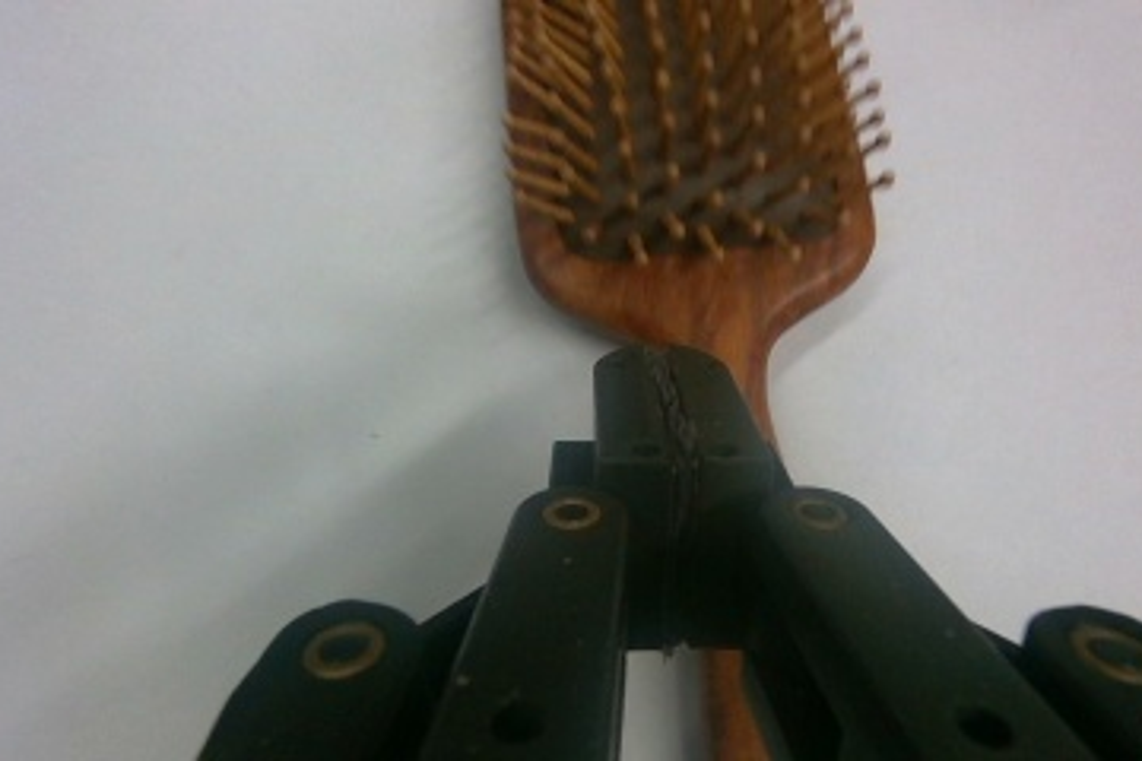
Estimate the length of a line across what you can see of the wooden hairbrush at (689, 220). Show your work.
Actual size ≈ 8.0 cm
Edges: (518, 220), (870, 220)
Size in the image = 870 − 518 = 352 px
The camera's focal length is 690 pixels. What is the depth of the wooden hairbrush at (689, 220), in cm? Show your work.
Distance = focal length × actual size / size in the image = 690 × 8.0 / 352 = 15.7 cm
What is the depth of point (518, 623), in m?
0.055
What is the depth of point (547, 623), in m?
0.054
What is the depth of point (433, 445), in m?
0.157
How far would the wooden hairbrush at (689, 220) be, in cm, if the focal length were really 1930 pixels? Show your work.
Distance = focal length × actual size / size in the image = 1930 × 8.0 / 352 = 43.9 cm
